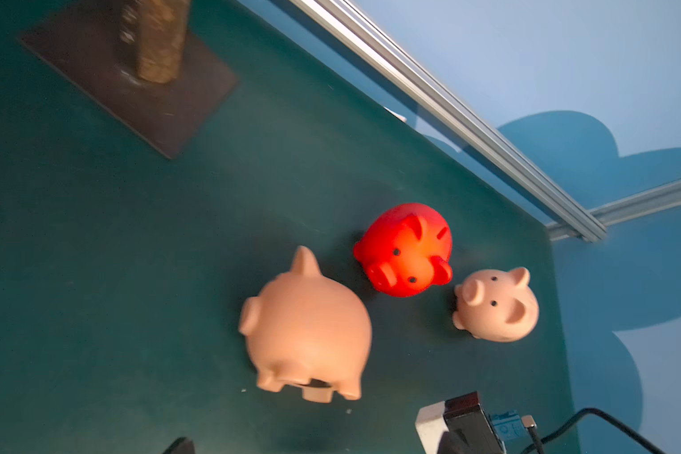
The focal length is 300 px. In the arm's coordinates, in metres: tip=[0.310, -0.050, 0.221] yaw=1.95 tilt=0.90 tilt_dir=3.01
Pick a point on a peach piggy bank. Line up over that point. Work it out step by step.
Peach piggy bank: pixel (306, 321)
Going straight down, the gripper lands at: (192, 381)
Error right in the picture ~ 0.067 m
Error up in the picture ~ 0.046 m
Picture right, in the arm's axes = (cos(yaw), sin(yaw)) = (cos(1.95), sin(1.95)) = (-0.370, 0.929)
Picture up, in the arm's axes = (-sin(yaw), cos(yaw)) = (-0.929, -0.370)
Move = error right * picture right + error up * picture up = 0.067 * (-0.370, 0.929) + 0.046 * (-0.929, -0.370) = (-0.068, 0.045) m
Goal = tip + move = (0.310, -0.050) + (-0.068, 0.045) = (0.242, -0.005) m
Length of the move = sqrt((-0.068)**2 + 0.045**2) = 0.082 m
Lined up before moving (within 0.02 m)? 0.082 >= 0.02, so no
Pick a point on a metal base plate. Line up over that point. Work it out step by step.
Metal base plate: pixel (164, 111)
Going straight down, the gripper lands at: (192, 381)
Error right in the picture ~ -0.054 m
Error up in the picture ~ 0.242 m
Picture right, in the arm's axes = (cos(yaw), sin(yaw)) = (cos(1.95), sin(1.95)) = (-0.370, 0.929)
Picture up, in the arm's axes = (-sin(yaw), cos(yaw)) = (-0.929, -0.370)
Move = error right * picture right + error up * picture up = -0.054 * (-0.370, 0.929) + 0.242 * (-0.929, -0.370) = (-0.205, -0.140) m
Goal = tip + move = (0.310, -0.050) + (-0.205, -0.140) = (0.105, -0.190) m
Length of the move = sqrt((-0.205)**2 + (-0.140)**2) = 0.248 m
Lined up before moving (within 0.02 m)? 0.248 >= 0.02, so no
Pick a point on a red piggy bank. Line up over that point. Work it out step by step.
Red piggy bank: pixel (401, 252)
Going straight down, the gripper lands at: (192, 381)
Error right in the picture ~ 0.193 m
Error up in the picture ~ 0.123 m
Picture right, in the arm's axes = (cos(yaw), sin(yaw)) = (cos(1.95), sin(1.95)) = (-0.370, 0.929)
Picture up, in the arm's axes = (-sin(yaw), cos(yaw)) = (-0.929, -0.370)
Move = error right * picture right + error up * picture up = 0.193 * (-0.370, 0.929) + 0.123 * (-0.929, -0.370) = (-0.186, 0.134) m
Goal = tip + move = (0.310, -0.050) + (-0.186, 0.134) = (0.124, 0.084) m
Length of the move = sqrt((-0.186)**2 + 0.134**2) = 0.229 m
Lined up before moving (within 0.02 m)? 0.229 >= 0.02, so no
